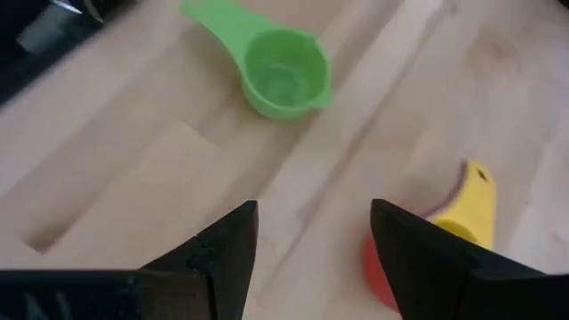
Prompt: How far in the gripper's pointing direction does the green cup lie beyond the fingertips? No need to be exact. Reply in plain English.
Response: 17 centimeters in the pointing direction.

Prompt: How far across, left or right, is the green cup from the jaws? No need to be exact. Reply in plain English.
Response: About 2 centimeters to the left.

Prompt: In the wrist cam view, is the green cup up or down from where the gripper points, and by how much? No need to be exact. Reply in plain English.
Response: Moving 6 centimeters up aligns it.

